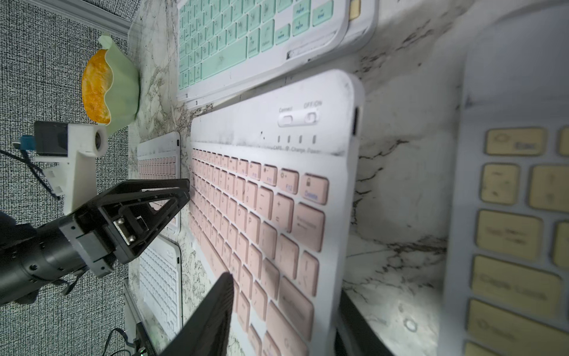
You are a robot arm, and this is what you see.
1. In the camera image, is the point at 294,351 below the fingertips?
yes
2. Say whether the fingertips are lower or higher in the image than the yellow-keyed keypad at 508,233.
lower
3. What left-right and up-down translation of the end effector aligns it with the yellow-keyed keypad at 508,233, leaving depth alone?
8.9 cm to the right, then 3.4 cm up
